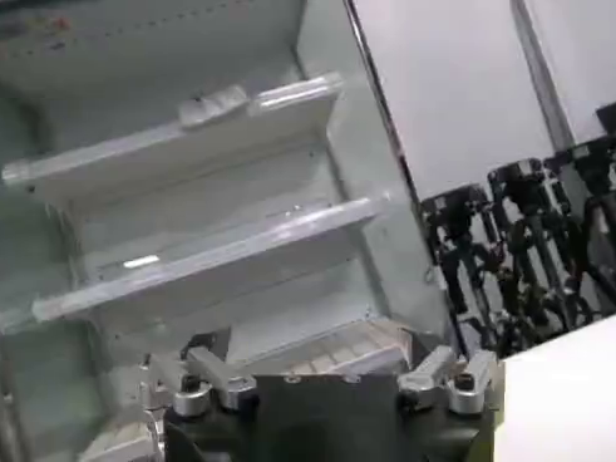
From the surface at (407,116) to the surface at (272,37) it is 0.64 metres.
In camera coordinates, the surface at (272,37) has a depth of 1.41 metres.
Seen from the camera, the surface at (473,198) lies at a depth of 1.15 metres.
